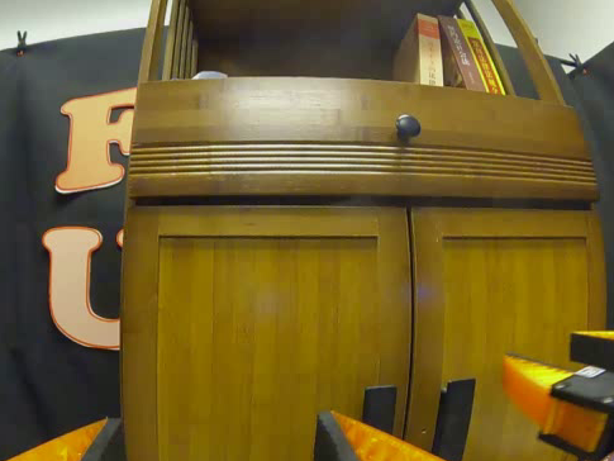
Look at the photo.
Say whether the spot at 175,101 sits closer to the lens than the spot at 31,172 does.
yes
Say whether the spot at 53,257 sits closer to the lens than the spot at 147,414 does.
no
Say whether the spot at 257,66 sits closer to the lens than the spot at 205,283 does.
no
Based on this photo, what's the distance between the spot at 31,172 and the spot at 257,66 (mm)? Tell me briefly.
Estimated: 675mm.
